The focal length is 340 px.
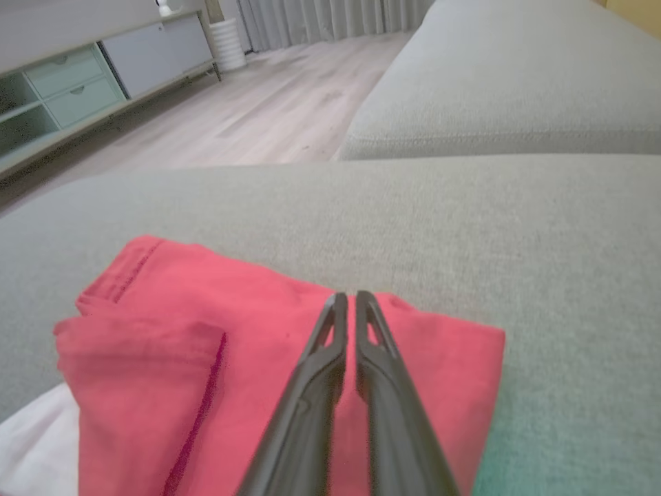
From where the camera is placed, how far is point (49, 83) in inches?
68.00

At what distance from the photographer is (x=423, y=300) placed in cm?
17.7

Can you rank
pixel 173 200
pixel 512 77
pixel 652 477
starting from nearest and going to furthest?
pixel 652 477 → pixel 173 200 → pixel 512 77

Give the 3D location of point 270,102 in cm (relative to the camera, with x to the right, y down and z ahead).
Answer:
(-34.8, -85.4, 208.2)

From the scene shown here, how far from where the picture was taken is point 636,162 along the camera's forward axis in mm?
265

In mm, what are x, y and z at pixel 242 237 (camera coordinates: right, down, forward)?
(-67, -8, 265)

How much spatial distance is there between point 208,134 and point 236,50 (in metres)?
1.70

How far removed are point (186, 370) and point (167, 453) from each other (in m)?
0.03

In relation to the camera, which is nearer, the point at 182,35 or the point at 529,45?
the point at 529,45

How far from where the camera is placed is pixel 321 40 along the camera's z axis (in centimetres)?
347.4

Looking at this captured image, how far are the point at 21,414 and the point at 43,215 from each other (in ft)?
1.14

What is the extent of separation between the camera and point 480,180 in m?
0.27

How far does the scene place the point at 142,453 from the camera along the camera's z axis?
11.2cm

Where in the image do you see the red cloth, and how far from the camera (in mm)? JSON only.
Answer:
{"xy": [195, 372], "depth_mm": 128}

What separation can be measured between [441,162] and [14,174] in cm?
263.4

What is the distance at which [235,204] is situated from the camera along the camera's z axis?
315 mm

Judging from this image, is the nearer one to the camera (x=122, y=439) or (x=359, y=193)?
(x=122, y=439)

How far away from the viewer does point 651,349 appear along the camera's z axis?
13.2cm
